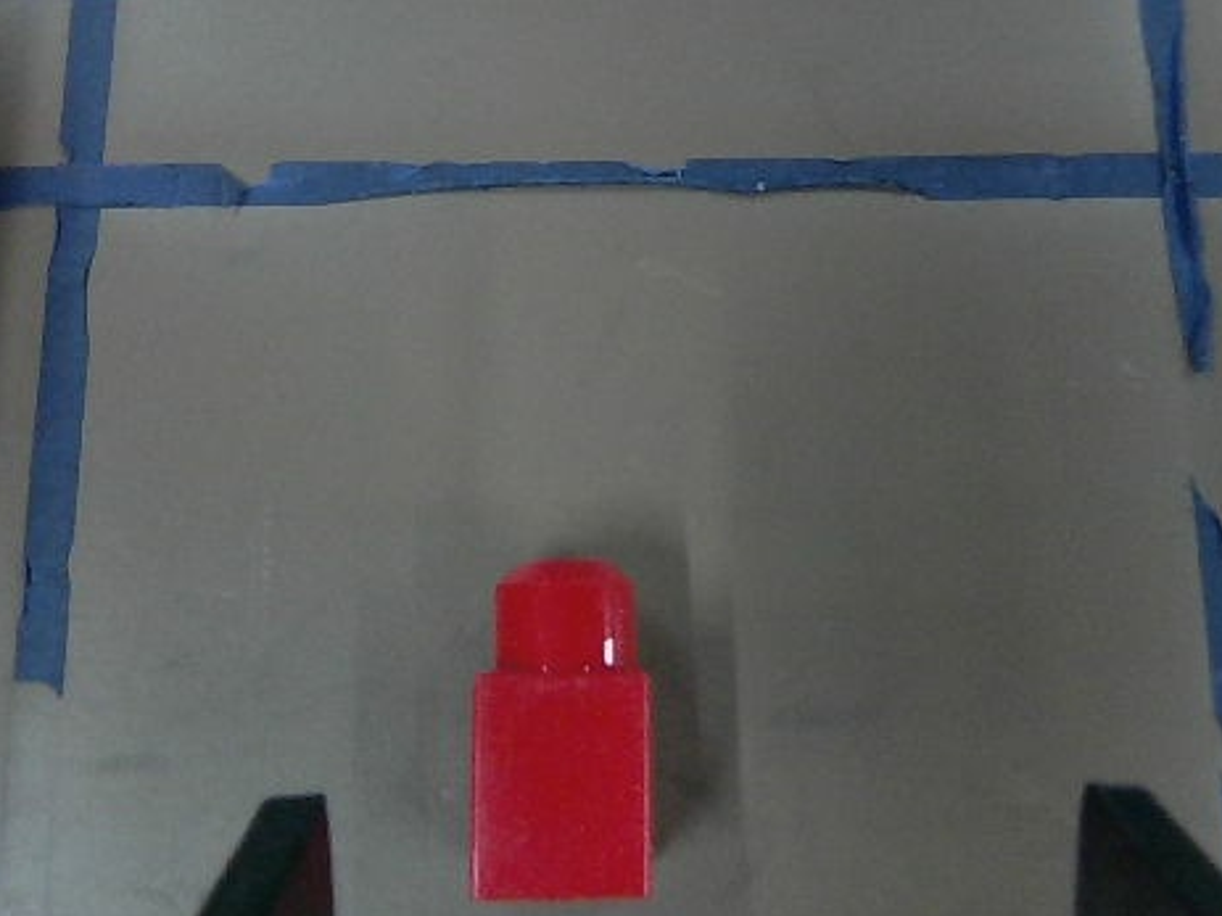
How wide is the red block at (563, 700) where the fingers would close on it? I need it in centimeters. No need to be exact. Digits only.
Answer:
3
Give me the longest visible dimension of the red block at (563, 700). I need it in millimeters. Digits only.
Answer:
57
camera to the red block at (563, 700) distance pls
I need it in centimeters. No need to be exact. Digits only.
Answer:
21
